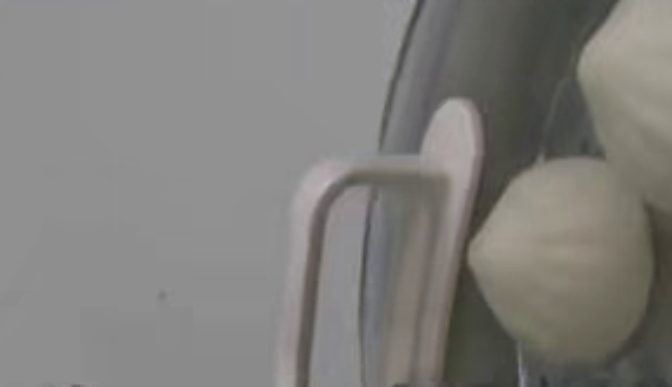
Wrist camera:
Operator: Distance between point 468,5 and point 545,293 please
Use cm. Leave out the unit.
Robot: 11.2
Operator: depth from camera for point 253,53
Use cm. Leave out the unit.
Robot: 53.1
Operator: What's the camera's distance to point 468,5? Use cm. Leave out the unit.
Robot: 31.3
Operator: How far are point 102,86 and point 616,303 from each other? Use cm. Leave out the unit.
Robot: 36.0
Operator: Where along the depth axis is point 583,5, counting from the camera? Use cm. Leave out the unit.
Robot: 31.5
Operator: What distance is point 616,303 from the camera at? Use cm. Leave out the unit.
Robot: 28.4
